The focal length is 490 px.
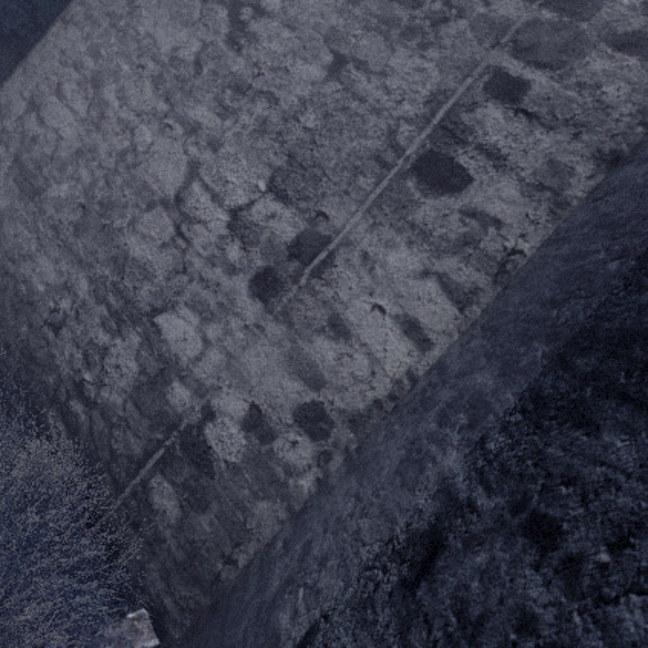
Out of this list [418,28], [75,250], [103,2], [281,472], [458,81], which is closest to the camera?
[281,472]

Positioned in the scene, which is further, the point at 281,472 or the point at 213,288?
the point at 213,288

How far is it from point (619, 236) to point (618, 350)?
21.3 inches

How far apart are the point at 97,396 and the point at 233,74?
1.96 m

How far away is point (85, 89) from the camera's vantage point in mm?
3362

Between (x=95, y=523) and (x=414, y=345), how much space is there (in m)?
1.66

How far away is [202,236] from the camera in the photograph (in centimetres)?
265

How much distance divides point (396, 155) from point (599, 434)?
5.65 feet

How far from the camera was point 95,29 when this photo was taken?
138 inches

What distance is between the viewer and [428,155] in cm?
228

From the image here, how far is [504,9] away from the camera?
7.69 ft

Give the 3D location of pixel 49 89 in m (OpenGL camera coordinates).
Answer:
(-1.88, 1.61, -3.50)

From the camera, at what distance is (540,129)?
6.95 feet

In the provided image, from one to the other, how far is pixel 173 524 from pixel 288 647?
108cm

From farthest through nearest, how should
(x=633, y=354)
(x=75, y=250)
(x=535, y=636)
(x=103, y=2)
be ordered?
(x=103, y=2) > (x=75, y=250) > (x=633, y=354) > (x=535, y=636)

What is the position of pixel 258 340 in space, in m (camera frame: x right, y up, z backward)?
(-0.31, -0.08, -2.35)

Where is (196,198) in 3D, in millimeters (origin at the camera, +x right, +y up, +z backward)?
(-692, 683, -2738)

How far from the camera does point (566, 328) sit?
4.53 ft

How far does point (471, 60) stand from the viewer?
7.66ft

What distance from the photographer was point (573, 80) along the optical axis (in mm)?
2122

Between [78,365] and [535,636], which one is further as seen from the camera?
[78,365]

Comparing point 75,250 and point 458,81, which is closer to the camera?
point 458,81

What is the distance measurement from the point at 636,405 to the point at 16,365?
3098 mm
